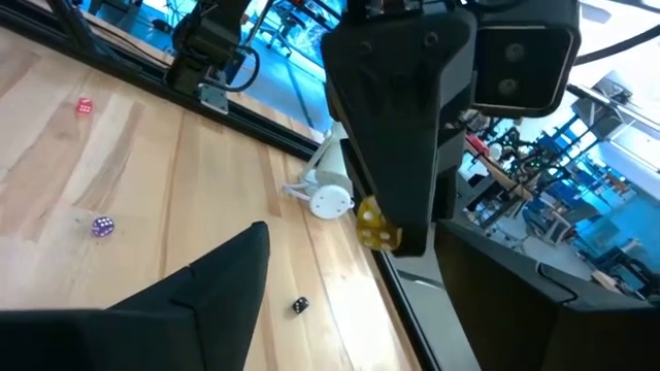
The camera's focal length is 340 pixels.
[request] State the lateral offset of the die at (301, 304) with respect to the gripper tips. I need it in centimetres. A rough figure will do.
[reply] Left 4 cm.
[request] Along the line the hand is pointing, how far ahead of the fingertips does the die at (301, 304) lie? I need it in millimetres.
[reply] 220 mm.
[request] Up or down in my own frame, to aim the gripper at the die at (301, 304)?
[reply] Down.
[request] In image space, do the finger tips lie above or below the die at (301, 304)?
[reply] Above.
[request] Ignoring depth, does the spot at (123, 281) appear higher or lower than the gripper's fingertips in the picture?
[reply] Lower.
